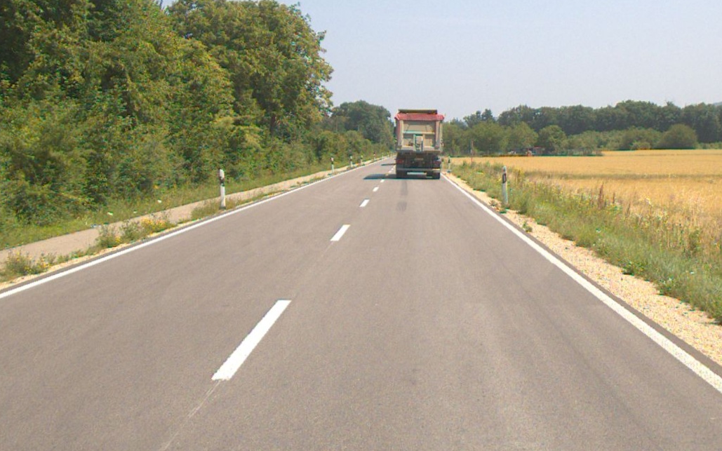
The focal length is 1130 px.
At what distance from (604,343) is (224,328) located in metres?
3.28

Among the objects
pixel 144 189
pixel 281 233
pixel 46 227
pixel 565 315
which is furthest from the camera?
pixel 144 189

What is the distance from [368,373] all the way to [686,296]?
633 cm

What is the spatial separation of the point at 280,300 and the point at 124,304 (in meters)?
1.69

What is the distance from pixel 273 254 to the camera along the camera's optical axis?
1754 centimetres

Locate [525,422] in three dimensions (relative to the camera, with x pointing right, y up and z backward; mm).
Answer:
(951, -1080, -6563)

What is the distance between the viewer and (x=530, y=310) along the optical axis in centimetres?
1116

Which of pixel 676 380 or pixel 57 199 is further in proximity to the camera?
pixel 57 199

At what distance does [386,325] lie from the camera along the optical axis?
10196mm

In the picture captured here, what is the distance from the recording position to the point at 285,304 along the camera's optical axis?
37.9 feet

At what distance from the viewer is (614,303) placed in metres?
11.7

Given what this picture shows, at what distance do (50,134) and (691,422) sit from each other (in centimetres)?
2573

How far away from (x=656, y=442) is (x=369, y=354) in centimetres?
310

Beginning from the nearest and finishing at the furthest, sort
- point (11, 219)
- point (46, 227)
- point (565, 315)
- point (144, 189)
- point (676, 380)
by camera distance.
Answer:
point (676, 380) → point (565, 315) → point (11, 219) → point (46, 227) → point (144, 189)

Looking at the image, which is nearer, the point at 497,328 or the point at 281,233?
the point at 497,328

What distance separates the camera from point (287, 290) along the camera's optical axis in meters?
12.6

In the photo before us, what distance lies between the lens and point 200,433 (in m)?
6.54

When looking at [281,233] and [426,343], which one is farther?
[281,233]

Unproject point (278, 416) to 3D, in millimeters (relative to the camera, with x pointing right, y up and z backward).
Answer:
(-481, -1063, -6765)

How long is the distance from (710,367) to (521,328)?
216 centimetres

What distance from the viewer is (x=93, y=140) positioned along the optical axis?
32.6 metres

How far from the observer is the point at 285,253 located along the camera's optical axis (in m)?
17.4

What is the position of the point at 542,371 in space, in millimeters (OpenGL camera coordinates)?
(1280, -982, -8020)
